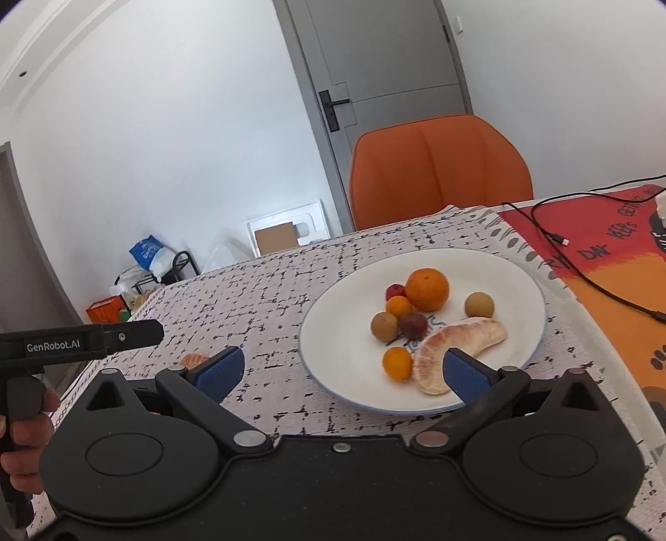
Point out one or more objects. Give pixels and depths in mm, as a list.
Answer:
- white plate (333, 346): 260 mm

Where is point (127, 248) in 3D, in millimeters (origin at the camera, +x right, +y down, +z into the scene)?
(-1525, -199, 1840)

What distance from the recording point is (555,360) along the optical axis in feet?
0.615

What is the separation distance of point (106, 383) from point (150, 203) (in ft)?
6.788

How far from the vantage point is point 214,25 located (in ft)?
3.936

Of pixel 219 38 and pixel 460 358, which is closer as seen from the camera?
pixel 460 358

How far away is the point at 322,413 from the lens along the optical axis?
0.219 m

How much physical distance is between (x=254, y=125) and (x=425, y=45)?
1.020 metres

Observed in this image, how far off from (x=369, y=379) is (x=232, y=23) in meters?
1.869

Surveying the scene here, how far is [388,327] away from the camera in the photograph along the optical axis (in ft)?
0.834

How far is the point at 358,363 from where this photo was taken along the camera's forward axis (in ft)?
0.825

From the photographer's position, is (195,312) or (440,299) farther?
(195,312)

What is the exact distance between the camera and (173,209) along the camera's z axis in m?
1.721

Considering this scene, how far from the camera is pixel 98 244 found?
182.3 centimetres

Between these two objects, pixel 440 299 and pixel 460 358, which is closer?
pixel 460 358

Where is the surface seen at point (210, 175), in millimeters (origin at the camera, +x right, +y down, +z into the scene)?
(-759, -584, 1627)

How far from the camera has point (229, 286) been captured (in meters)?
0.482

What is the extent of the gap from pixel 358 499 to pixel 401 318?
22.0 centimetres
